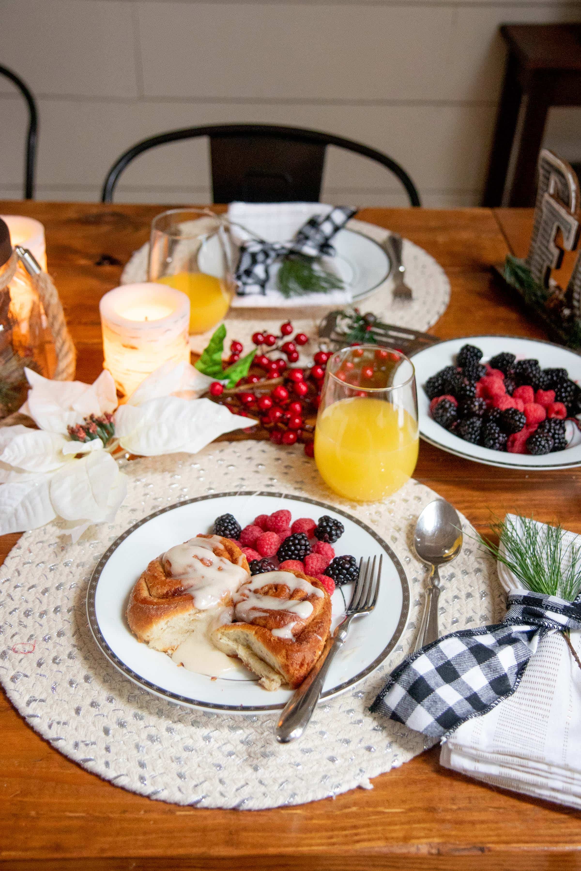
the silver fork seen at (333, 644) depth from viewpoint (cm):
86.1
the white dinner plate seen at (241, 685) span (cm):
24.4
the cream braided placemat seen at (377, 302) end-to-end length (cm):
37.0
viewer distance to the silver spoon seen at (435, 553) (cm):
96.1
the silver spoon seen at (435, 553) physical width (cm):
3.2
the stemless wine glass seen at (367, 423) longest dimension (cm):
13.3
